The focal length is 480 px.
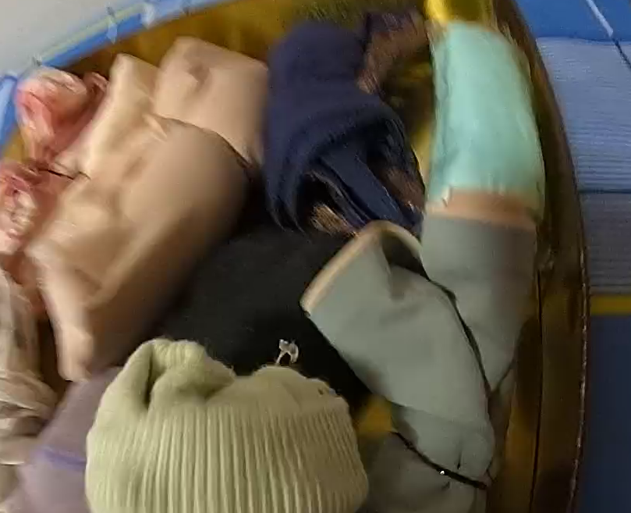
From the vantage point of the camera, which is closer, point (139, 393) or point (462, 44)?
point (139, 393)

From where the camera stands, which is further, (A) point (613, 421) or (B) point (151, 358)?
(A) point (613, 421)

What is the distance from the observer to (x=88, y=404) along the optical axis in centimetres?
14.8

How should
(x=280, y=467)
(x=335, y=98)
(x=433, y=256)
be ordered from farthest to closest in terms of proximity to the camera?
(x=335, y=98) → (x=433, y=256) → (x=280, y=467)

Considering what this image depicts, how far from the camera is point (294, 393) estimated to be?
9.5 cm

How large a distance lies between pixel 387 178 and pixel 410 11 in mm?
112

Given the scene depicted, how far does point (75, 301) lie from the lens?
0.140 metres

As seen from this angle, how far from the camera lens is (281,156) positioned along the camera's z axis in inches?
6.72

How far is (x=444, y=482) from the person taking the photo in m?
0.105

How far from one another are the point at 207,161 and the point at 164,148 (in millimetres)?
18

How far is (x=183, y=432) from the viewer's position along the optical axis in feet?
0.262

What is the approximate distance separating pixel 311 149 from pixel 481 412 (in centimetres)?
10.1

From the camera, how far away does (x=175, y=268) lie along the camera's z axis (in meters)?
0.161

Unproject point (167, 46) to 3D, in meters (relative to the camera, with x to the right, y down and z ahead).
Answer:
(-0.078, -0.128, 0.256)

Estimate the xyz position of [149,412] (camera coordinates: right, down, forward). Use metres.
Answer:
(-0.032, 0.029, 0.084)

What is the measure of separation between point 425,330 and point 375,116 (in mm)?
86

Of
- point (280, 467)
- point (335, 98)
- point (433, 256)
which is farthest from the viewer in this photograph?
point (335, 98)

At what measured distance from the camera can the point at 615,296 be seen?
6.10 inches

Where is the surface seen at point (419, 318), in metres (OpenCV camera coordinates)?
(0.026, 0.014, 0.118)

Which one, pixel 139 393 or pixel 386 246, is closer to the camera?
pixel 139 393

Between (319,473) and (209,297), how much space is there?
0.085 m

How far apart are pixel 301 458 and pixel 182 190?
0.108 metres

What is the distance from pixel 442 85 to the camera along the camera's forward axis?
0.180 m
